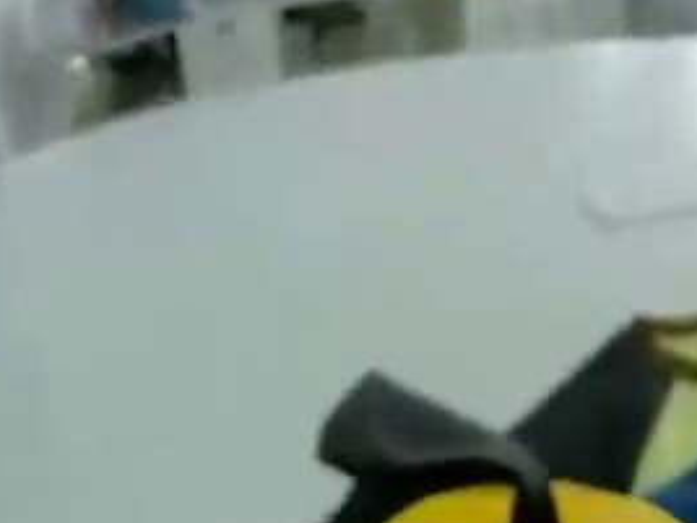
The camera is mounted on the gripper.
(1) Compute the depth of the surface at (446, 81) in camera coordinates. [cm] Number only.
Solution: 79.7
(2) What's the depth of the surface at (287, 357) in this frame? [cm] Number only.
Solution: 36.7
(3) Need depth of the surface at (427, 381) from the camera. [cm] Number only.
Solution: 32.6
(4) Between the surface at (198, 53) and the surface at (622, 196), what's closest to the camera?
Solution: surface at (622, 196)
(5) Depth reading at the surface at (211, 373)? [cm] Number only.
Solution: 36.7
(6) Work out how far the surface at (563, 87) is from the camera's viewpoint. [cm] Number only.
Solution: 72.4
